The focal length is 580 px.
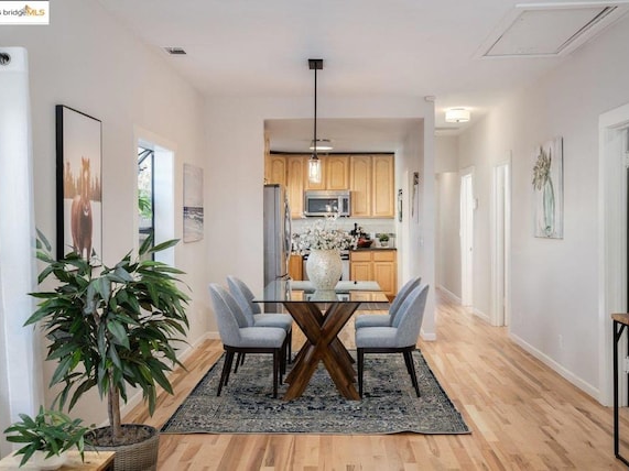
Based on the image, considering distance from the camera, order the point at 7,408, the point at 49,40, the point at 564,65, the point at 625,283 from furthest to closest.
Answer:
the point at 564,65 → the point at 625,283 → the point at 49,40 → the point at 7,408

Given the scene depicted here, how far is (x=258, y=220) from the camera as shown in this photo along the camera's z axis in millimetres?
6445

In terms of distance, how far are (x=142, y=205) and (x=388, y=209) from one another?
5783mm

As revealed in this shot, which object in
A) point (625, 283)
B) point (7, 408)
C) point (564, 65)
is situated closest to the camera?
point (7, 408)

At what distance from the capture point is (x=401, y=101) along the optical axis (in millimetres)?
6340

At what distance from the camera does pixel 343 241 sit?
4.77 metres

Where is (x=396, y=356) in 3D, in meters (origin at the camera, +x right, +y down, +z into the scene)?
(0.79, 1.17, 5.67)

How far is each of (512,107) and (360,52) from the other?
2.42 meters

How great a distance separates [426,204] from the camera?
6.39 m

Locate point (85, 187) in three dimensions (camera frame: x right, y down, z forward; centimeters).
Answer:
(-130, -27, 334)

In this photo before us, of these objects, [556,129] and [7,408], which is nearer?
[7,408]

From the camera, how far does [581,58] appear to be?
14.7ft

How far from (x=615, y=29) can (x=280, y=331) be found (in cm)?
316

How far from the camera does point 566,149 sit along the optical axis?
485 centimetres

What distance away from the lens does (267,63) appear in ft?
16.2

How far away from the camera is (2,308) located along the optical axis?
245 centimetres

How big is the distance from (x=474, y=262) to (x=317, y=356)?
179 inches

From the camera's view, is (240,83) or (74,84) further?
(240,83)

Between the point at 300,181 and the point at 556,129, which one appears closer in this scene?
the point at 556,129

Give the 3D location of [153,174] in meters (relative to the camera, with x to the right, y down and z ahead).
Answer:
(-1.42, -0.54, 5.18)

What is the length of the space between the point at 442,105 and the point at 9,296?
209 inches

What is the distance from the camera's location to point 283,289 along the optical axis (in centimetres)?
477

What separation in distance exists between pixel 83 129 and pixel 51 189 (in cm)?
49
